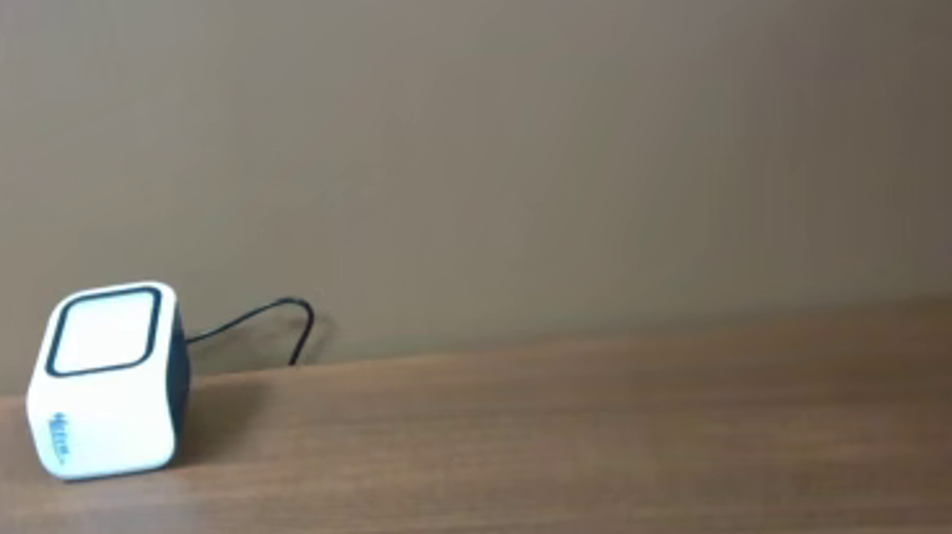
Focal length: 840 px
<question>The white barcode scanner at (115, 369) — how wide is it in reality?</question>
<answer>9.8cm</answer>
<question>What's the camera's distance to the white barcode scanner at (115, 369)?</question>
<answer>52.3cm</answer>
